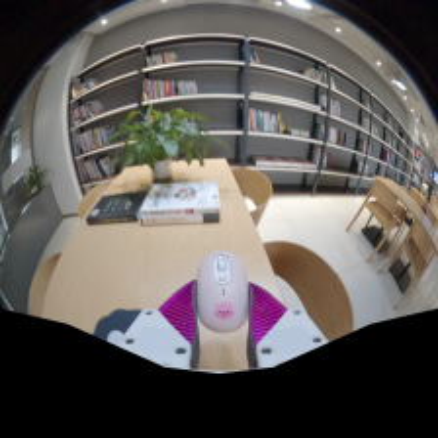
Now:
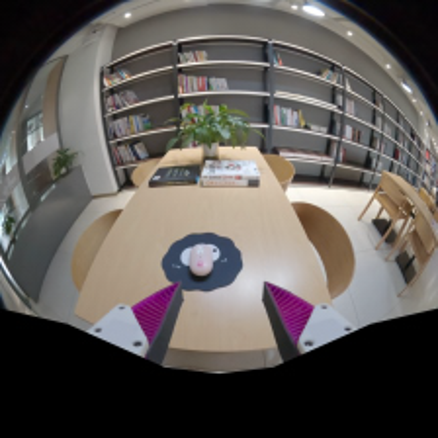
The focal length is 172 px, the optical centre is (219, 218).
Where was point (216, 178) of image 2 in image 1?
[158, 214]
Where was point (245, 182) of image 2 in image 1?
[199, 218]
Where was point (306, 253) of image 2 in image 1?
hidden
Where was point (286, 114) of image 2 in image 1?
[263, 118]
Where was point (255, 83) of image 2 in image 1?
[228, 84]
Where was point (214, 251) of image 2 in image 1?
hidden
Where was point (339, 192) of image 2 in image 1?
[323, 201]
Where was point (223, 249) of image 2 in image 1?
hidden
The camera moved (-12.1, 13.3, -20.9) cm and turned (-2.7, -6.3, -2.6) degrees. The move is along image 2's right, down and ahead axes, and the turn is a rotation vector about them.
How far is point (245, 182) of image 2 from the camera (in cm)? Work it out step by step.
In image 1: (199, 218)
Lens distortion: small
Without the rotation = (199, 218) rotated by (2.7, 6.3, 2.6) degrees = (218, 209)
Disparity in x = 218 - 245 = -27 px
Pixels from centre = 218 - 219 = -1 px
Depth = (focal length · move right - pixels from centre · move ahead) / disparity = (172 · (-12.1) - (-1) · (-20.9)) / (-27) = (-2081.2 - 20.9) / (-27) = -2102.1 / (-27) = 77.9 cm
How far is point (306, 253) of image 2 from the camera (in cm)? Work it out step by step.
In image 1: hidden, so can't triangulate
Depth by eye ≈ 46.4 cm
